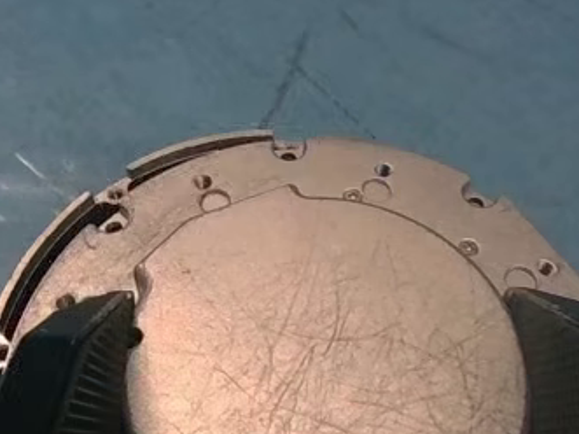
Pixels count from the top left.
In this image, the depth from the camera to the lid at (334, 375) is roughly 9.3 centimeters.
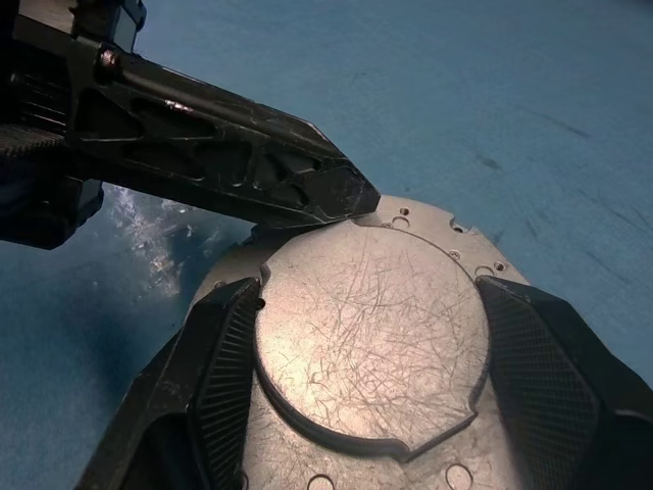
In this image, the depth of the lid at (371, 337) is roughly 9.1 centimeters.
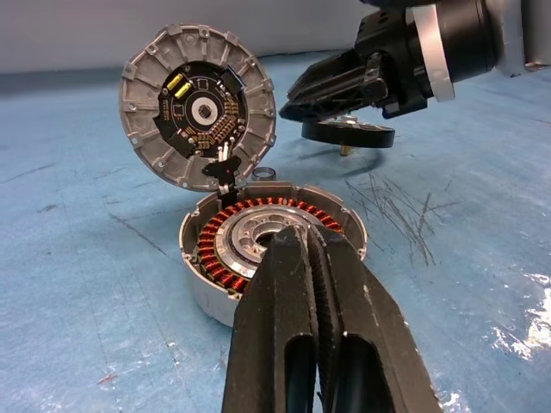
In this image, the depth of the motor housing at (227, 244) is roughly 16.9 centimeters.
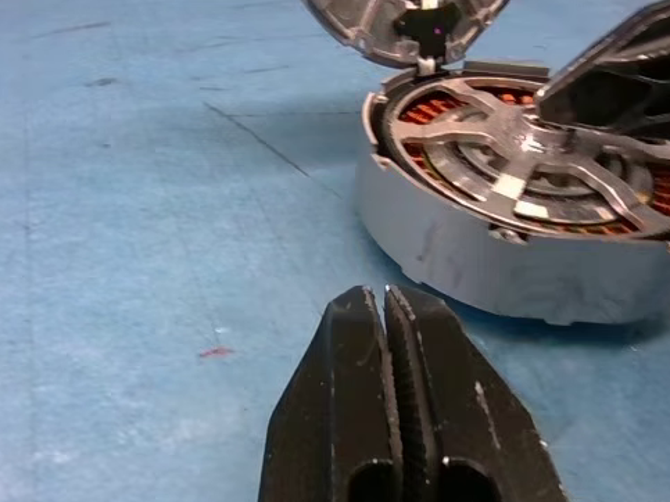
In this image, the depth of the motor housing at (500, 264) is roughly 12.2 centimeters.
